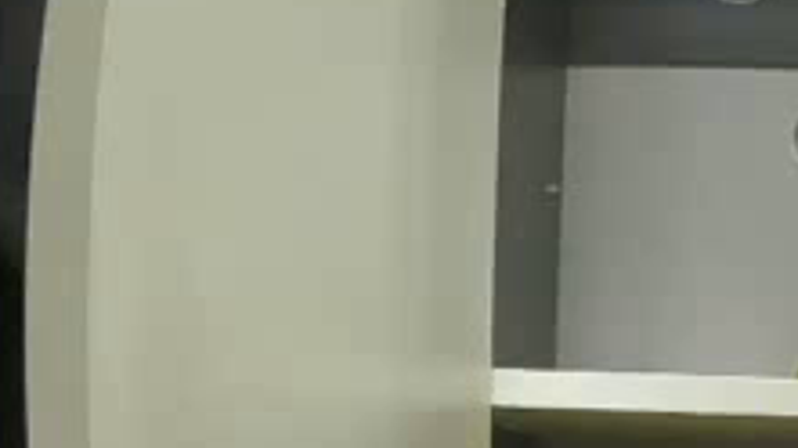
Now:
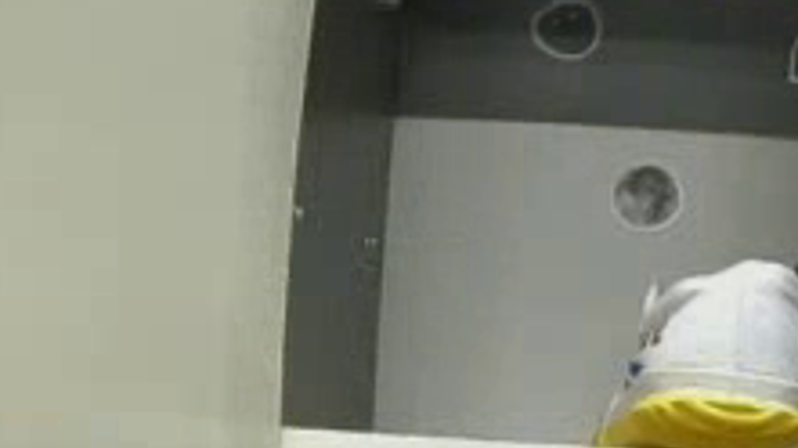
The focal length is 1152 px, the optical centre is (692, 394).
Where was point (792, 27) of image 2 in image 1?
out of view
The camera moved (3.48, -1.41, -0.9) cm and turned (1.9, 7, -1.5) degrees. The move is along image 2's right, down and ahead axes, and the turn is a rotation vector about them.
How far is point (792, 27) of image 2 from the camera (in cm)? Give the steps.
Same point in image 1: out of view, so can't triangulate
Depth ≈ 75.2 cm
